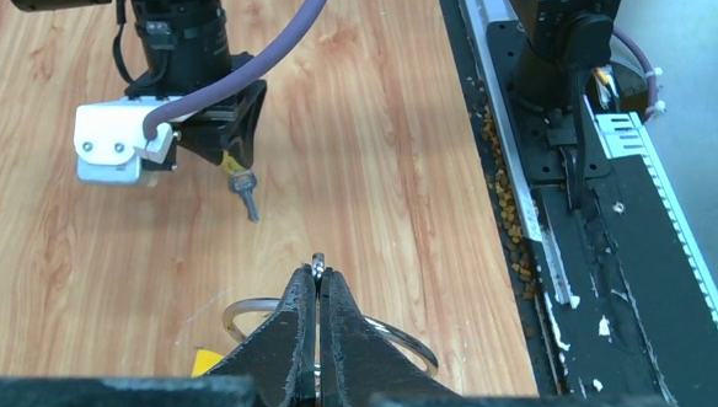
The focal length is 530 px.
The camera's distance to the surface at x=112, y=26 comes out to 57.6 centimetres.
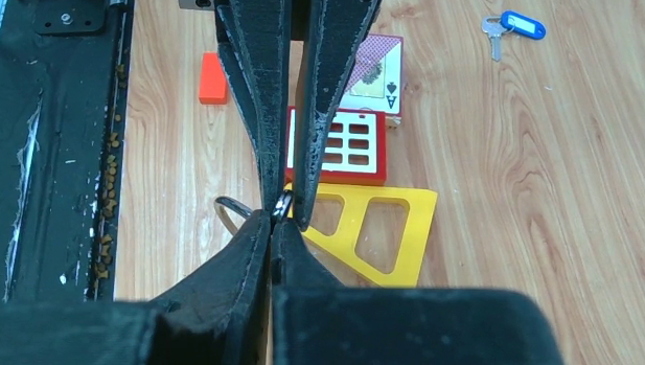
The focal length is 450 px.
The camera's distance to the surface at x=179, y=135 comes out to 40.5 centimetres.
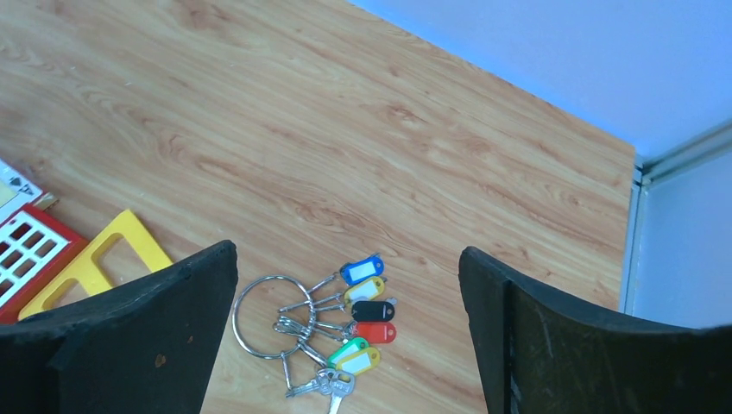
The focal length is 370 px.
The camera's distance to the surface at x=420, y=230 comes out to 45.6 centimetres.
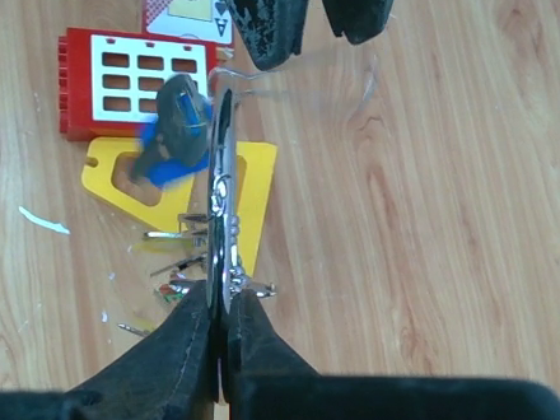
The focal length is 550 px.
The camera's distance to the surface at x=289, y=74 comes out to 42.3 centimetres.
